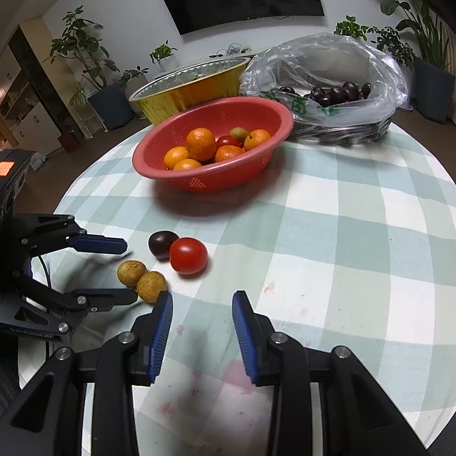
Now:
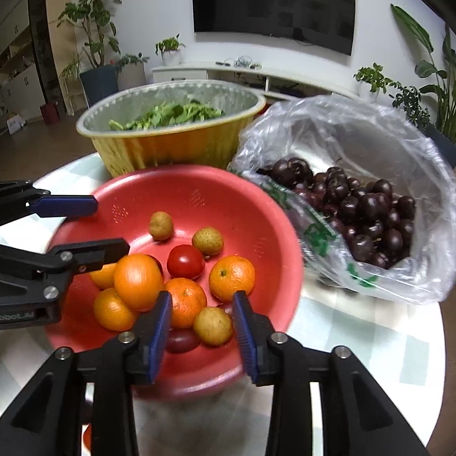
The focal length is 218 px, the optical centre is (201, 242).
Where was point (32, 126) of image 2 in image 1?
[54, 159]
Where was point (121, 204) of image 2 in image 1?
[177, 131]
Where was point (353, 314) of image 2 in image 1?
[353, 155]
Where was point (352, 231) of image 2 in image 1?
hidden
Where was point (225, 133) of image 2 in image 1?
[230, 79]
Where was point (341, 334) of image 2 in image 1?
[347, 165]
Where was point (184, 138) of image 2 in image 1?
[206, 85]
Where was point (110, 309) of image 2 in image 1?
[185, 167]
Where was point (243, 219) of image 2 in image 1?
[255, 116]
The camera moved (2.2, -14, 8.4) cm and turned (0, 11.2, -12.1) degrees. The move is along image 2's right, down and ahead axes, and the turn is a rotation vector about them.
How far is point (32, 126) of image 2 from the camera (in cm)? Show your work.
Same point in image 1: (54, 159)
Lens distortion: too large to triangulate
Estimated depth ≈ 221.8 cm
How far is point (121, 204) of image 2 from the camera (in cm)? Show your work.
Same point in image 1: (177, 131)
Lens distortion: too large to triangulate
Estimated depth ≈ 20.2 cm
